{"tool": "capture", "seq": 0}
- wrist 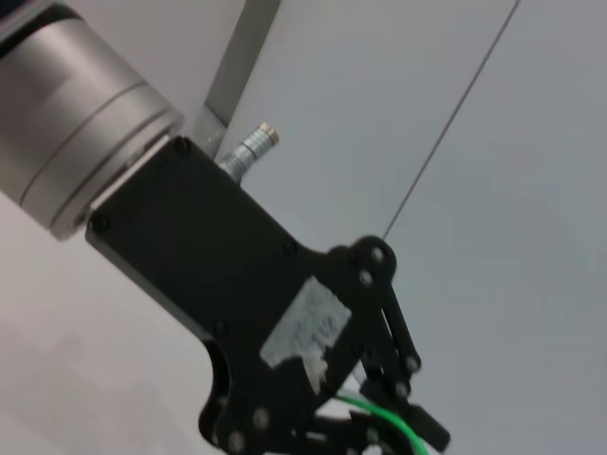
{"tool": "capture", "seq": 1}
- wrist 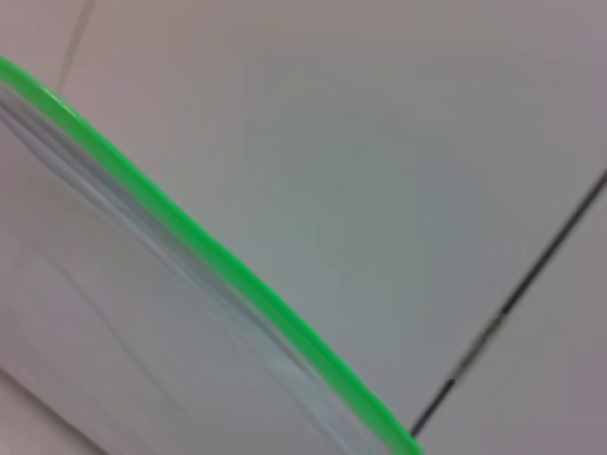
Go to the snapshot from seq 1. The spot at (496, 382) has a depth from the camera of 32cm.
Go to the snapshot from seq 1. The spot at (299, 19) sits 37cm from the camera.
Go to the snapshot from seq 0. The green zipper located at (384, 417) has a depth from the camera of 12cm.
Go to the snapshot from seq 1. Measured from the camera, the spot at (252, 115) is 39cm away.
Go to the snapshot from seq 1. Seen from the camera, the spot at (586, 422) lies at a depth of 30cm.
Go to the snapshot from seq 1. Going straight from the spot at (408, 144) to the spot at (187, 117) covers 17cm.
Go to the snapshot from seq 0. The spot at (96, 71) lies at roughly 11cm from the camera.
